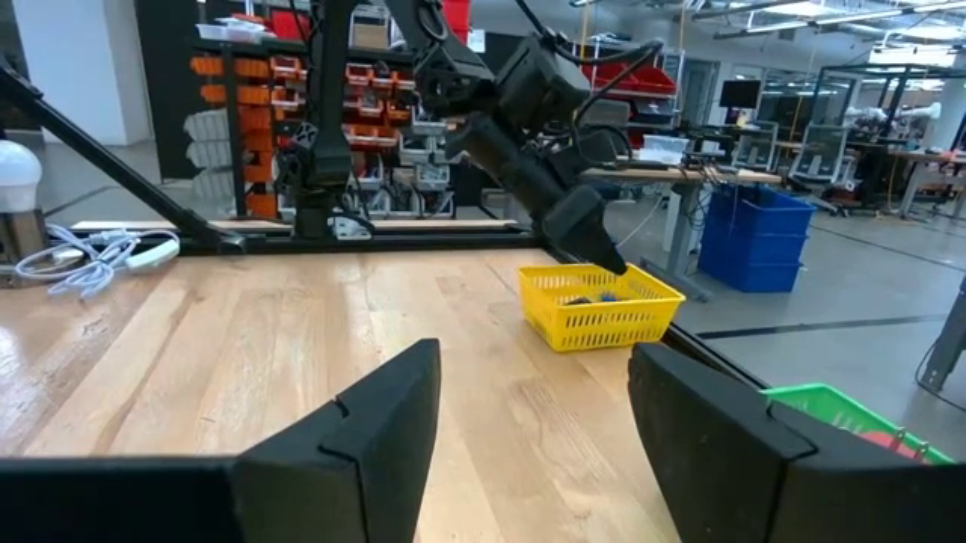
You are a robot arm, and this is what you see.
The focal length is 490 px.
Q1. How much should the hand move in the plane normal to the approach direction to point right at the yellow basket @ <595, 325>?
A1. It's 3.8 in right and 6.3 in down.

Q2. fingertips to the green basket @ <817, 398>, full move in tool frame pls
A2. Go 8.9 in right, 5.8 in down and 7.7 in forward.

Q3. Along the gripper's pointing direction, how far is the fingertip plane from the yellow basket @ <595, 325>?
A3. Around 13.3 in to go.

